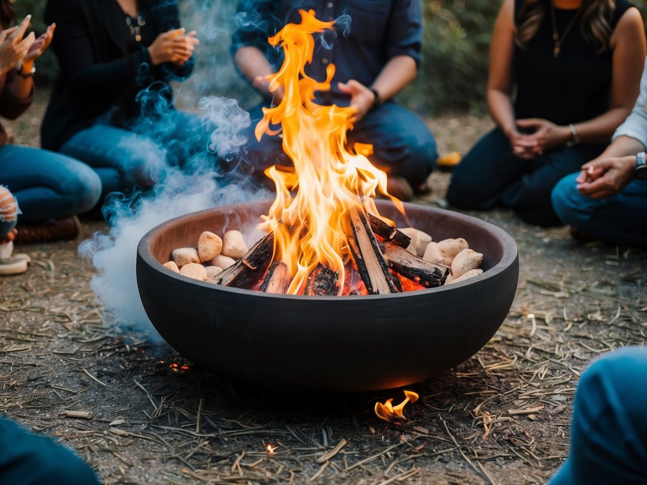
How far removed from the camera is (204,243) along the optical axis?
2618 mm

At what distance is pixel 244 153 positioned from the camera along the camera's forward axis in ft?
14.0

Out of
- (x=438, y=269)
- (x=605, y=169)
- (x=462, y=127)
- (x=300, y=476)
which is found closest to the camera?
(x=300, y=476)

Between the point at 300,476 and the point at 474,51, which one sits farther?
the point at 474,51

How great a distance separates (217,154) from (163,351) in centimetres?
180

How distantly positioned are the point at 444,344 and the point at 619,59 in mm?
2934

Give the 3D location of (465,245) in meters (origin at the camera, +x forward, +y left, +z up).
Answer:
(2.61, -0.57, -0.01)

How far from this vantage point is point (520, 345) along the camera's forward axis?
9.11 feet

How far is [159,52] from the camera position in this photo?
3.99 metres

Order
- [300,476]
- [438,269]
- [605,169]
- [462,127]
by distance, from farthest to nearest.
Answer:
[462,127]
[605,169]
[438,269]
[300,476]

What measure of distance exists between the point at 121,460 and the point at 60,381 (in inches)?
24.0

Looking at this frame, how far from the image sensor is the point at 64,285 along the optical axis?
3.27 meters

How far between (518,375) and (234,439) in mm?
1143

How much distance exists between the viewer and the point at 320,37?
445 centimetres

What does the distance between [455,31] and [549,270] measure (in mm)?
5616

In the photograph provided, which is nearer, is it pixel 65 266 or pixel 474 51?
pixel 65 266

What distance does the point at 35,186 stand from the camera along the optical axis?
3.58 meters

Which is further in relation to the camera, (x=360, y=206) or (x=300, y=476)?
(x=360, y=206)

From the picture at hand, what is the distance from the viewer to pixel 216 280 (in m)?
2.30

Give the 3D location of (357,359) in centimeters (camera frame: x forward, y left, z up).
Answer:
(189, -10, -34)

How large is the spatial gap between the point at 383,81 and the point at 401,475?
10.1 feet

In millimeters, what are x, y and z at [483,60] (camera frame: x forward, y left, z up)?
(8433, -2061, 2350)

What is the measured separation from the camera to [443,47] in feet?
26.3
